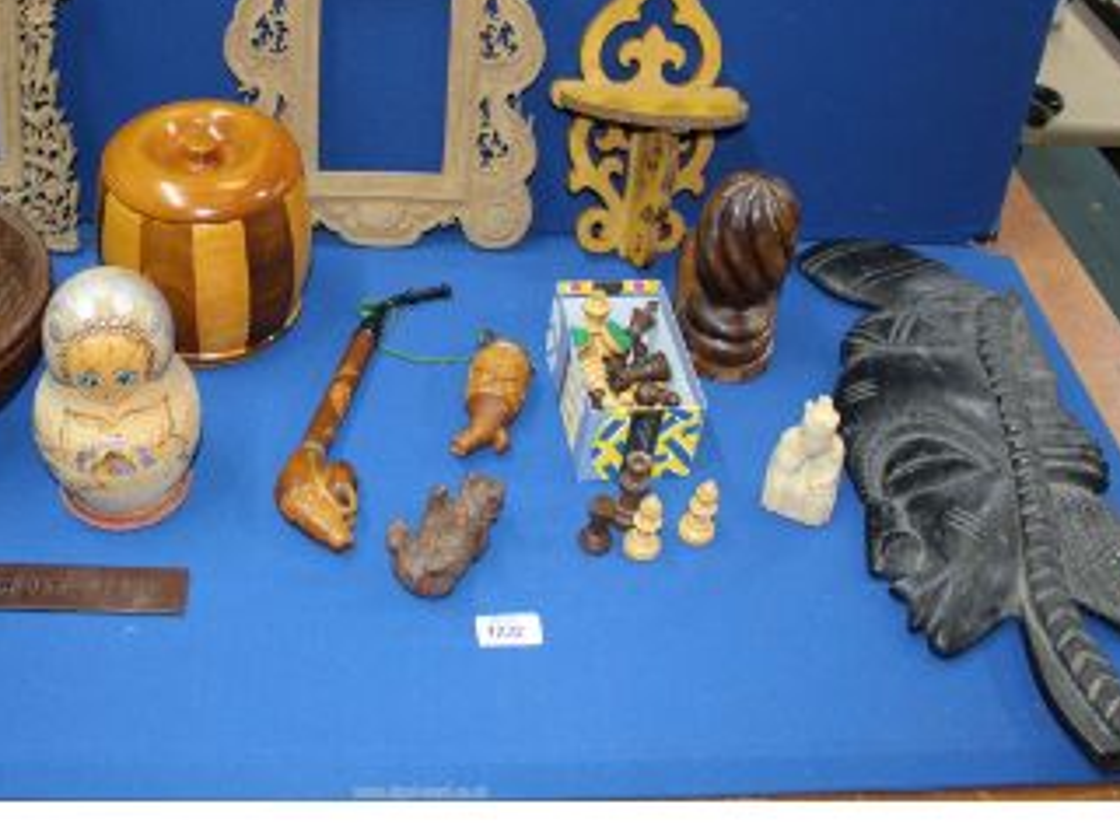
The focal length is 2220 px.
please estimate depth for the wooden biscuit barrel near column 211, row 222
Give it in meters. Just the number. -> 1.59
What's the range from the camera to the small nesting doll near column 117, row 400 (meters)? Just the number. -> 1.49
How far away does the wooden smoking pipe near column 313, row 463 sit from the point where this was shot (meters)? Just the number. -> 1.58
Please report the distance between the lens and pixel column 904, row 715. Give it in meters. Just the number. -> 1.47
Estimate the camera's range to pixel column 656, row 698. Give it in meters. Just the number. -> 1.47
